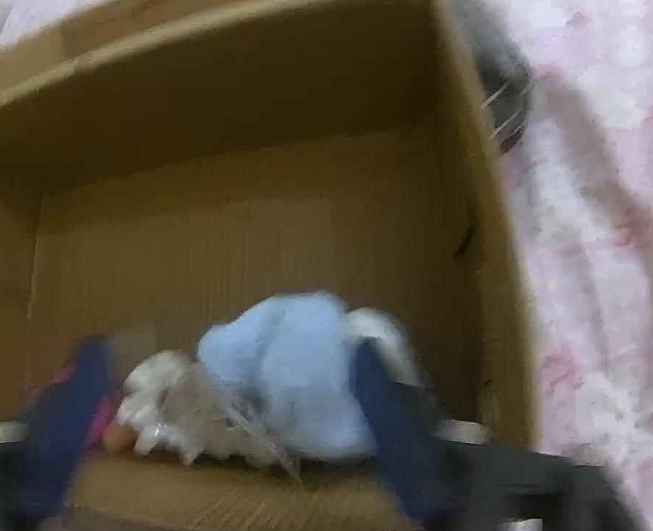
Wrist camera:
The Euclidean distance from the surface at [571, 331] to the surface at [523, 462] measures 15.6 centimeters.
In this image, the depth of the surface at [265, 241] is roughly 24.0 centimeters.
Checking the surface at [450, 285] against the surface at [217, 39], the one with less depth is the surface at [217, 39].
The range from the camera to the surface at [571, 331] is 20.5 centimeters.
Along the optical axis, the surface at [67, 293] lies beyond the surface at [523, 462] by 17.8 centimeters.
